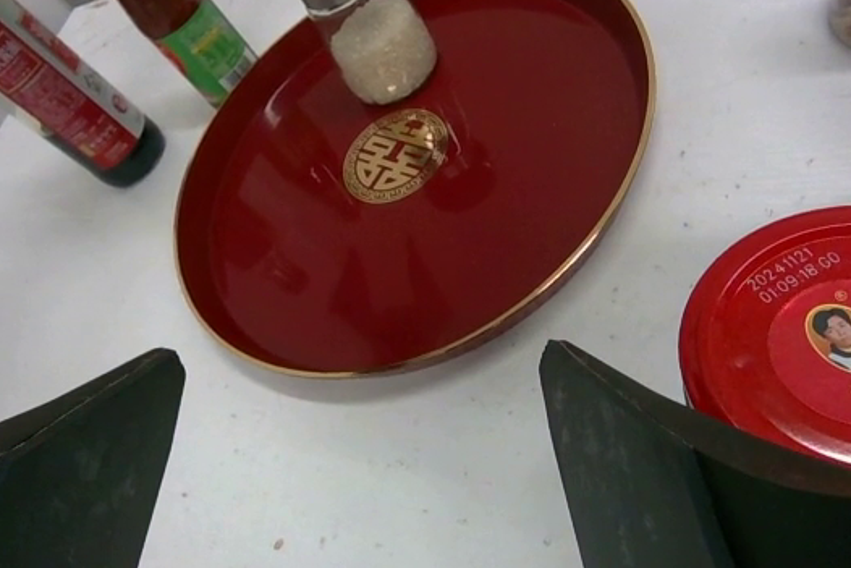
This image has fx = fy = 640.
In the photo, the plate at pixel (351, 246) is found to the left of the gripper.
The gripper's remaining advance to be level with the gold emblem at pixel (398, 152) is 226 mm.
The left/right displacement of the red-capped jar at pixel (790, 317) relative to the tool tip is 88 mm to the right.
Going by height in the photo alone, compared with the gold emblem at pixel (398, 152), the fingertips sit lower.
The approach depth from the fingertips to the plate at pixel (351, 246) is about 170 mm.
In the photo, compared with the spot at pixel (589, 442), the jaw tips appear higher.
